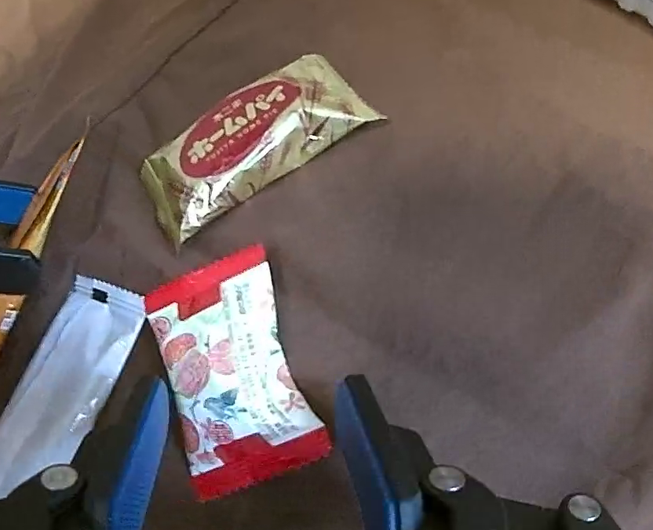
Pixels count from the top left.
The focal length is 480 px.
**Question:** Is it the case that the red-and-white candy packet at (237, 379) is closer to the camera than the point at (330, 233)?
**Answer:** Yes.

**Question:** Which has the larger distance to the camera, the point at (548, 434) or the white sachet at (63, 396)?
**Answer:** The white sachet at (63, 396).

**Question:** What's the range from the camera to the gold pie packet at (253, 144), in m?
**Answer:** Approximately 0.161 m.

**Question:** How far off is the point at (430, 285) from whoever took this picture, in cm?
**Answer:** Approximately 14.6 cm.

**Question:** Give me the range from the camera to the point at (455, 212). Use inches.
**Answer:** Approximately 6.0 in.

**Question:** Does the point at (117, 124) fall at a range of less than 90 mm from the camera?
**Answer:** No.

